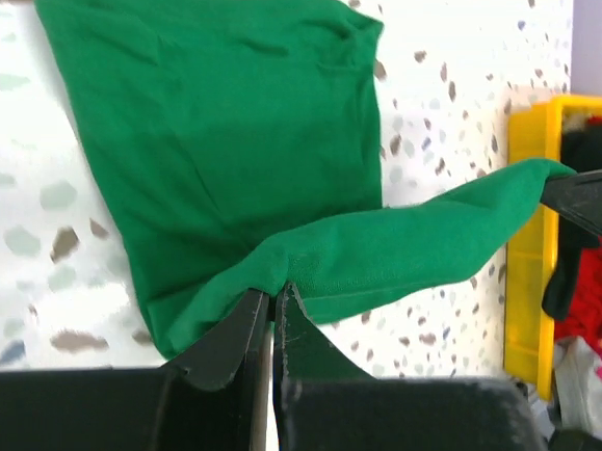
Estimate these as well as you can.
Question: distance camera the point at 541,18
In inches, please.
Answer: Close to 20.3 in.

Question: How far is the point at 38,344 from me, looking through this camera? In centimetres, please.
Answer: About 22.8 cm from the camera.

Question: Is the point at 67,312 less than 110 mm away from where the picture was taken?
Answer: Nope.

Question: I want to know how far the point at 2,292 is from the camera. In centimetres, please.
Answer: The point at 2,292 sits about 21.6 cm away.

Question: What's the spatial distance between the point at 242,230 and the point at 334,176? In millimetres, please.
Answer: roughly 93 mm

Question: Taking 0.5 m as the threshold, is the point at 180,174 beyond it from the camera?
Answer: Nope.

